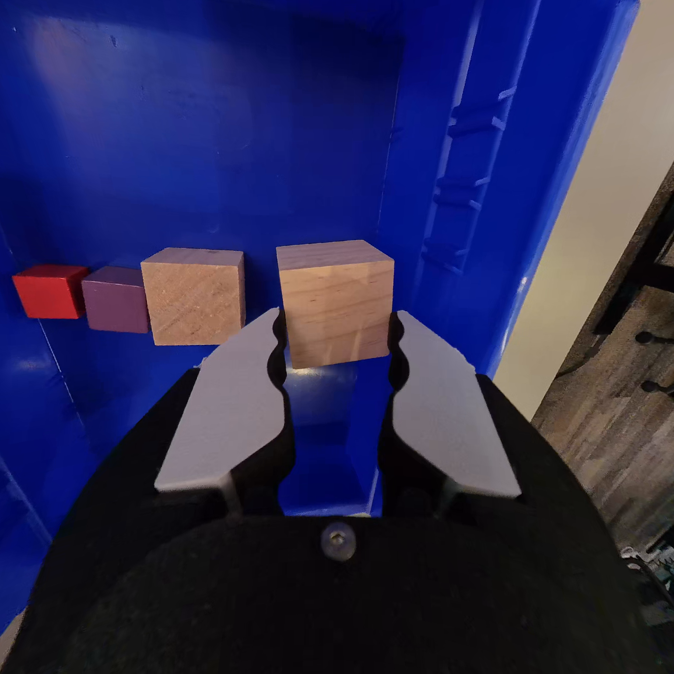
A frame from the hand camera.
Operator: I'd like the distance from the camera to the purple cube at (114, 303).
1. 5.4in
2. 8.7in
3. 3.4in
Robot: 1
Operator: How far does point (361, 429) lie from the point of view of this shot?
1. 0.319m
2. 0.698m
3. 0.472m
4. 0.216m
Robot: 4
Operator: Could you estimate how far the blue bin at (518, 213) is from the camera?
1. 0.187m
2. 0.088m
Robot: 2
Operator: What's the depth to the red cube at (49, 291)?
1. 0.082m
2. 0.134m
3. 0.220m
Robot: 2
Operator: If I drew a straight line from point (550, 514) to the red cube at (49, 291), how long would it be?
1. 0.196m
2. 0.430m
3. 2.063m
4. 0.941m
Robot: 1
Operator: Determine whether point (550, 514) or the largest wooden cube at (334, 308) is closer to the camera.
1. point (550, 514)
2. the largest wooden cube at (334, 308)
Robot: 1
